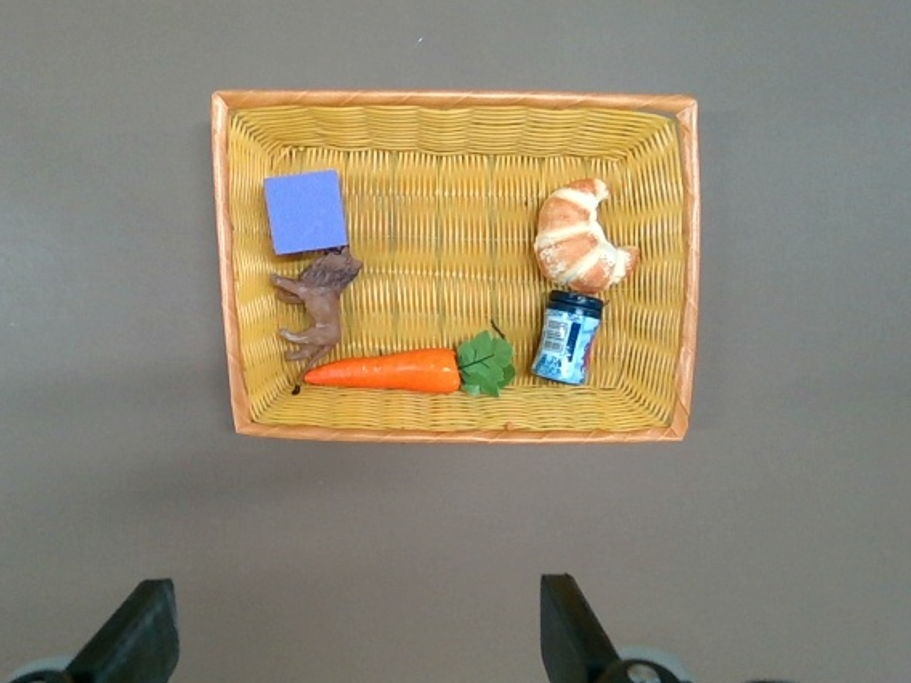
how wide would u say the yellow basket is 0.395 meters
